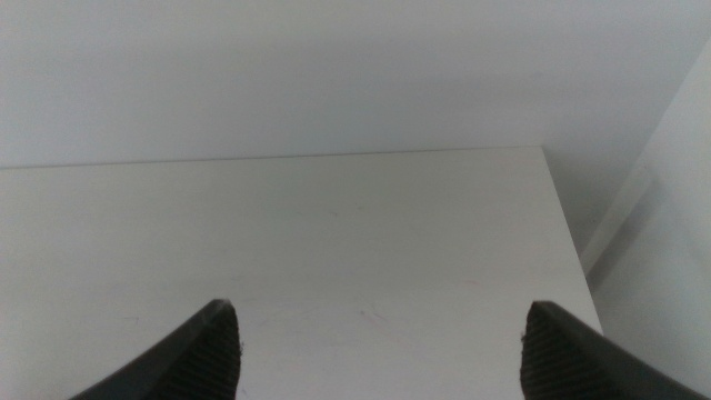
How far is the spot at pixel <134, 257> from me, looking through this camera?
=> 22.1 inches
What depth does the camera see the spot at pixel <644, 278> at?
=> 25.8 inches
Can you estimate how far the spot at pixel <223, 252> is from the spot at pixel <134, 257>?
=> 3.9 inches
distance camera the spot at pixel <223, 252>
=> 22.1 inches
